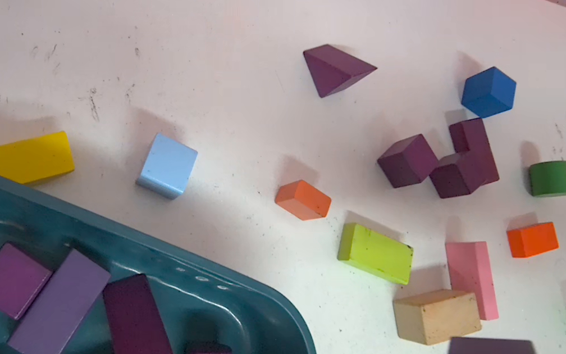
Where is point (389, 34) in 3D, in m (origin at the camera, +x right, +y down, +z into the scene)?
(0.097, -0.128, 0.396)

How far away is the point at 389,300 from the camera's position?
1.117 ft

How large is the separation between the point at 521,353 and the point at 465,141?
0.26 m

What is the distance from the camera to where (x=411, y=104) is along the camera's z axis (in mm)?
394

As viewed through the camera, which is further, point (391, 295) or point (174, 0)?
point (391, 295)

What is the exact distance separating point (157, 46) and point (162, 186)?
10.8 centimetres

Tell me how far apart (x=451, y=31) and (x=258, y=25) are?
22.5 cm

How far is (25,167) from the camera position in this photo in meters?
0.20

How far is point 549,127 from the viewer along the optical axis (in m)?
0.49

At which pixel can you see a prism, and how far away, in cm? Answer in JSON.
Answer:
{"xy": [335, 66], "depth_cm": 31.9}

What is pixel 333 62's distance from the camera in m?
0.33

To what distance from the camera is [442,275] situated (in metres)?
0.37

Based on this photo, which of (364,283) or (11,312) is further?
(364,283)

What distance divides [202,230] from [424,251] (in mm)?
208

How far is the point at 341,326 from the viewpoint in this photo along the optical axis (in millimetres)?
313

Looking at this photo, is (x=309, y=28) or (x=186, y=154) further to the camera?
(x=309, y=28)

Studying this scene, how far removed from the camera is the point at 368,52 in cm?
37.8

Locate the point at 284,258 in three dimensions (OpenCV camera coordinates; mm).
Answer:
(-1, 59, 298)
